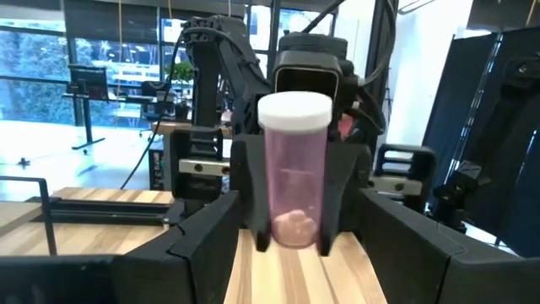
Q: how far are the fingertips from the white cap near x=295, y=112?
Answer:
About 4 cm from the white cap near x=295, y=112.
